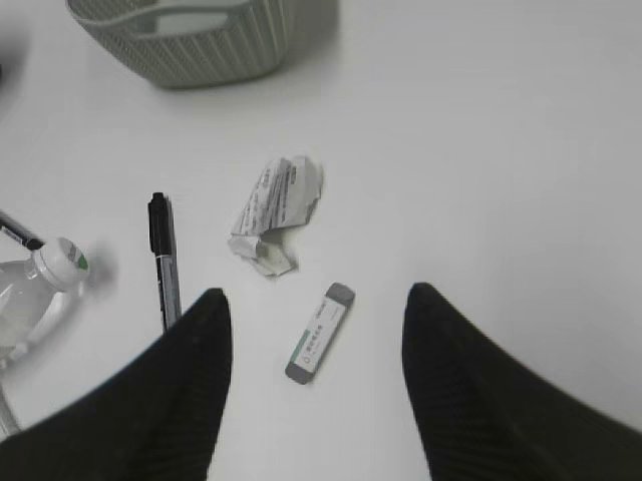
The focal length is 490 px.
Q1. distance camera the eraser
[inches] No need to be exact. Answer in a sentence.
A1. The distance from the camera to the eraser is 12 in.

